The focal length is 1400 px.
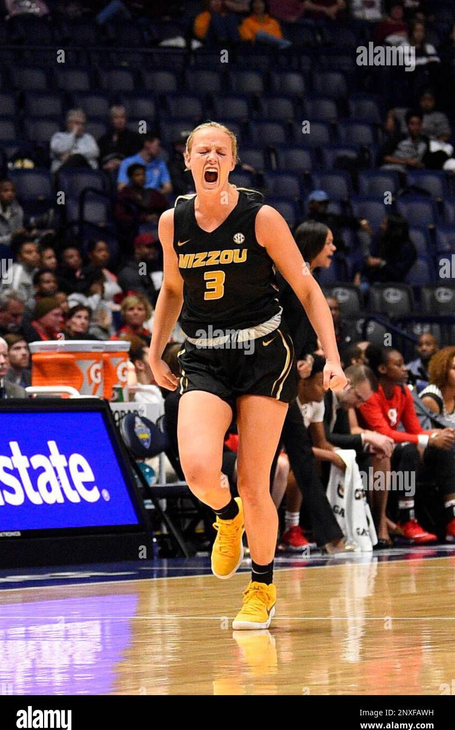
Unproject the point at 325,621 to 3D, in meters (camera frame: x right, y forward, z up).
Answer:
(0.38, 5.41, -0.99)

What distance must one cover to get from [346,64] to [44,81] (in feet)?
15.2

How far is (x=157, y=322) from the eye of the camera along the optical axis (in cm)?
539

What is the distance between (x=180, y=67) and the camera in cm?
1700

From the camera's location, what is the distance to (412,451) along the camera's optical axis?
10588 millimetres

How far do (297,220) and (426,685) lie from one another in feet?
36.5

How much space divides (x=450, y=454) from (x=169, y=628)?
5813mm

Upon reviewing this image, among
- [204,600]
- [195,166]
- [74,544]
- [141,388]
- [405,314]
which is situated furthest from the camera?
[405,314]

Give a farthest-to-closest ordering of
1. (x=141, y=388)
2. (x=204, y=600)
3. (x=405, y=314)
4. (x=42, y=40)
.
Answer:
1. (x=42, y=40)
2. (x=405, y=314)
3. (x=141, y=388)
4. (x=204, y=600)

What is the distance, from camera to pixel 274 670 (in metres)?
3.99

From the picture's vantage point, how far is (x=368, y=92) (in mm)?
18301

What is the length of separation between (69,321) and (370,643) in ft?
21.0

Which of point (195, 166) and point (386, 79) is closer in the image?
point (195, 166)

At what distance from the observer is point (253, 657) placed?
4.32 metres

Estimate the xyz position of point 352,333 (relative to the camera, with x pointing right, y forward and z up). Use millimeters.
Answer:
(1150, 12940, 289)

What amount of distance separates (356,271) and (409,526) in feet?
16.1

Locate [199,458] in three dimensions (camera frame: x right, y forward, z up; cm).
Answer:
(-10, 491, -33)

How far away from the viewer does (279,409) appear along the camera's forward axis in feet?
17.0

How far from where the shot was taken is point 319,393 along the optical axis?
9837mm

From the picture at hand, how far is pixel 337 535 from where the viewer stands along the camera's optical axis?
29.4ft

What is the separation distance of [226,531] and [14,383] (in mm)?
4474

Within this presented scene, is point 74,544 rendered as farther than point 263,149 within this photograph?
No

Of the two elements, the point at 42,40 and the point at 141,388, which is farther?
the point at 42,40
